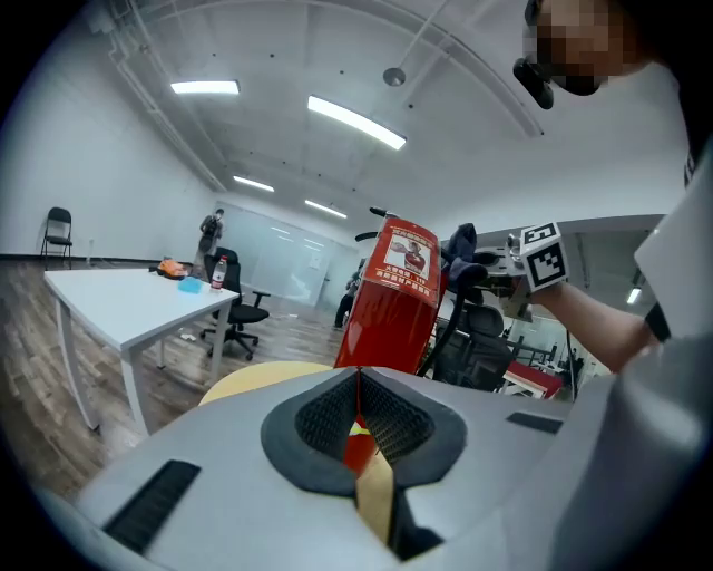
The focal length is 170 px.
Say the depth of the spot at (328,222).
Answer: roughly 5.22 m
Is it the case that the spot at (371,164) lies farther from the camera than the spot at (261,242)?
Answer: no
What's the front-to-back distance from the spot at (390,311) to the spot at (337,283), relative to the camera?
Answer: roughly 5.13 m
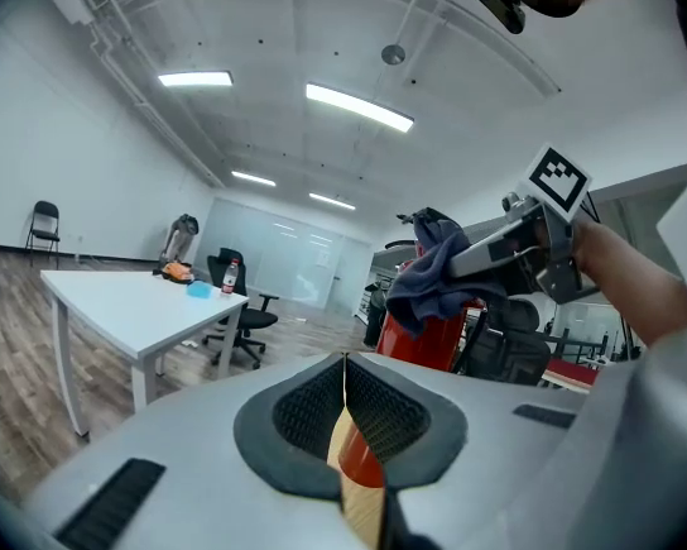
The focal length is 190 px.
Say the depth of the spot at (437,254).
Answer: roughly 0.22 m
Is it the case that the spot at (360,402) lies farther from the camera than the spot at (441,97)?
Answer: no
What's the front-to-back distance from the spot at (182,132) to the spot at (230,202), relative to the camera?
Answer: roughly 2.47 m
